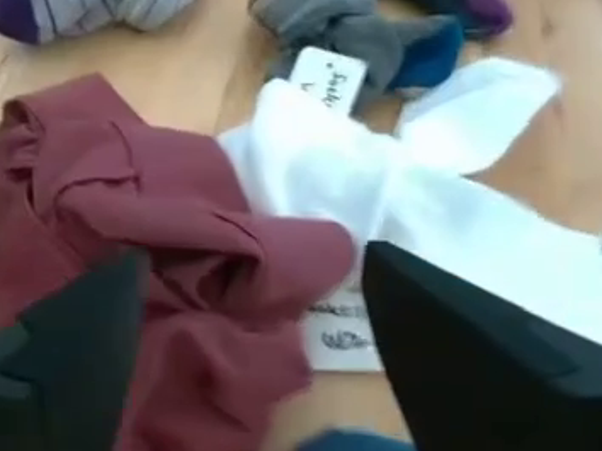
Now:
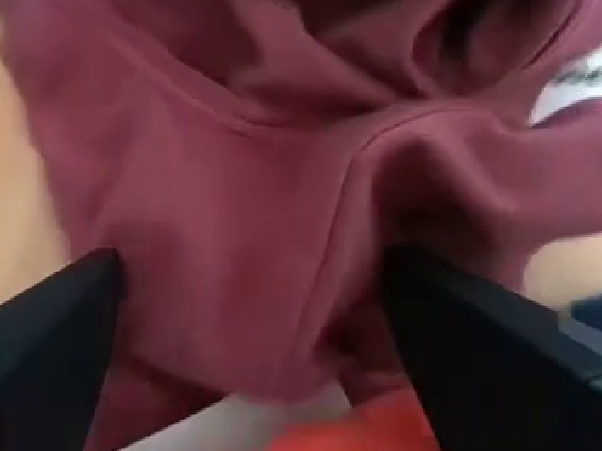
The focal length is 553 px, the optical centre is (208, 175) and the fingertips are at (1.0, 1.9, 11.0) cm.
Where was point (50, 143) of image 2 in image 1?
[5, 312]
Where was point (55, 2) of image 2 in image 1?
[27, 231]
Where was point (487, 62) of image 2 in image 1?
[232, 299]
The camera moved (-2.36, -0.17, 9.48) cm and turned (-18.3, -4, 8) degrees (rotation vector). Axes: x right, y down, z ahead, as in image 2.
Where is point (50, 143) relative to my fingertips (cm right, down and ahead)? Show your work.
Match in image 1: (5, 312)
Lens distortion: small, but the parallax is too slight for a reliable depth
Depth ≈ 13.1 cm
Right of the camera = (x − centre x) × depth ÷ focal length = (50 − 208) × 13.1 ÷ 553 = -3.7 cm
Down from the camera = (y − centre y) × depth ÷ focal length = (143 − 175) × 13.1 ÷ 553 = -0.8 cm
From the fingertips = (right, down, depth) − fingertips = (-3.7, -0.8, 13.1) − (1.0, 1.9, 11.0) = (-4.7, -2.7, 2.1) cm
Would closing now pinch that exact spot? no
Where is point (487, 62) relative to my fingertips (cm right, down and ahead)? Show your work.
Match in image 1: (232, 299)
Lens distortion: small
With the camera's turn undone = (232, 299) rotated by (18.3, 4, -8) degrees = (275, 114)
Disparity in x = 275 − 487 = -212 px
Pixels from centre = 275 − 208 = 67 px
Depth = (focal length × move right − pixels from centre × move ahead) ÷ disparity = (553 × (-2.36) − 67 × 9.48) ÷ (-212) = (-1305.08 − 635.16) ÷ (-212) = -1940.24 ÷ (-212) = 9.2 cm
Right of the camera = (x − centre x) × depth ÷ focal length = (487 − 208) × 9.2 ÷ 553 = 4.6 cm
Down from the camera = (y − centre y) × depth ÷ focal length = (62 − 175) × 9.2 ÷ 553 = -1.9 cm
From the fingertips = (right, down, depth) − fingertips = (4.6, -1.9, 9.2) − (1.0, 1.9, 11.0) = (3.6, -3.8, -1.8) cm
Would closing now pinch that exact spot? no
